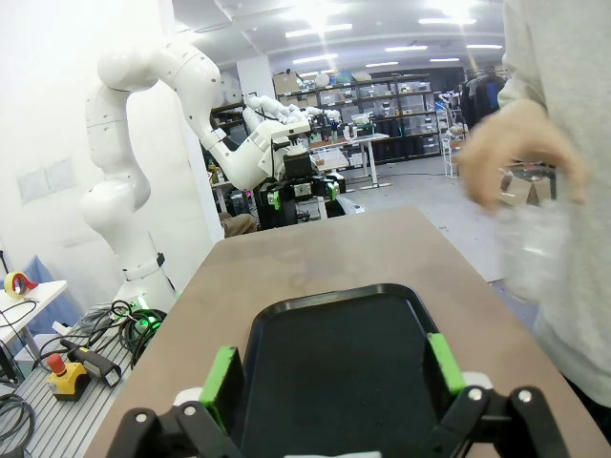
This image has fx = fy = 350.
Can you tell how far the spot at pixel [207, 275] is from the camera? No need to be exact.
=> Approximately 81 centimetres.
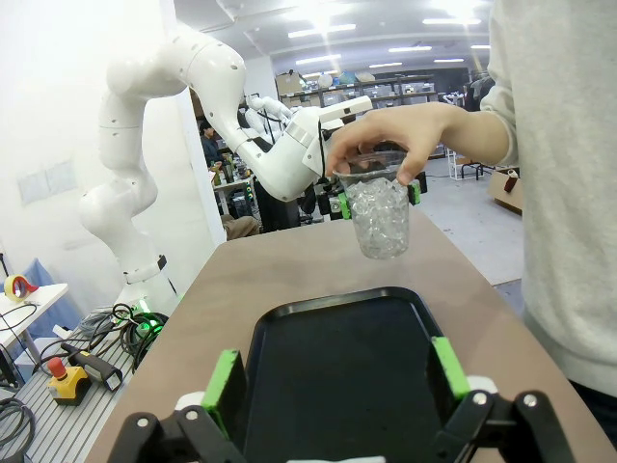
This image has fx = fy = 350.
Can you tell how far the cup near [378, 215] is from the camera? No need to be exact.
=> Approximately 38 centimetres.
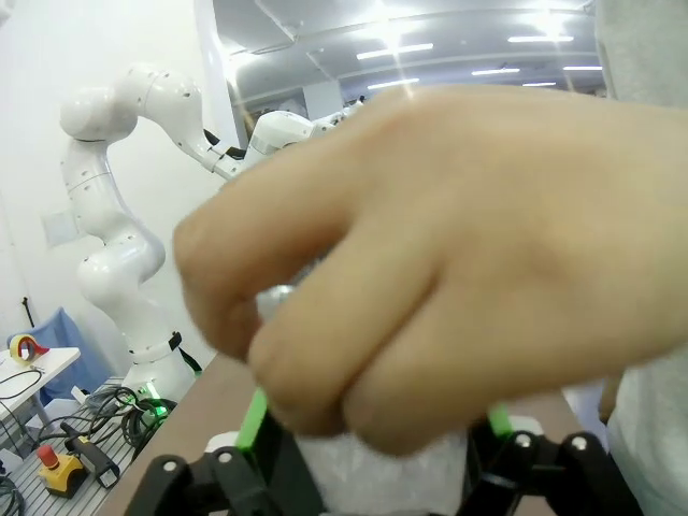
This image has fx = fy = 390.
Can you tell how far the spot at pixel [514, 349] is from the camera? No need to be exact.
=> Approximately 6 centimetres.
